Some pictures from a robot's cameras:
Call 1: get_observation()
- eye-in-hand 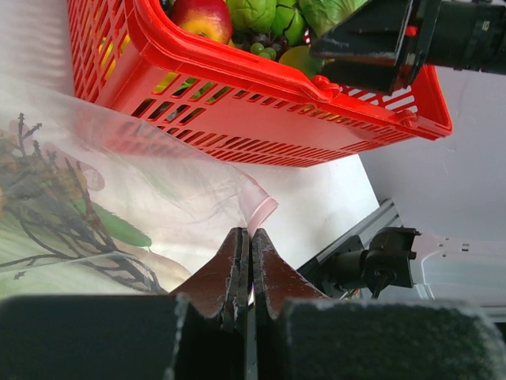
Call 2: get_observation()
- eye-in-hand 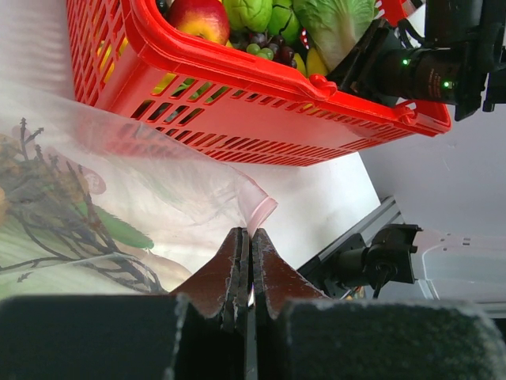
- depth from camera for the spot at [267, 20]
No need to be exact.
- 45 cm.
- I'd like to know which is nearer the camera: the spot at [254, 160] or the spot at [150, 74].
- The spot at [150, 74].
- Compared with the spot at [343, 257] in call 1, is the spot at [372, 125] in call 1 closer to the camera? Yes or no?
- Yes.
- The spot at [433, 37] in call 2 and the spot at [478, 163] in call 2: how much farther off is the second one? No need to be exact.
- 35 cm.
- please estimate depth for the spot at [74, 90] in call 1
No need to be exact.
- 38 cm.
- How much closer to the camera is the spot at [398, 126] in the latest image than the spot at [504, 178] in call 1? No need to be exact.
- 27 cm.
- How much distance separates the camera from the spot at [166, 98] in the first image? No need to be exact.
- 26 cm.
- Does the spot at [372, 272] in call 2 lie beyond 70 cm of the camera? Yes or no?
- No.
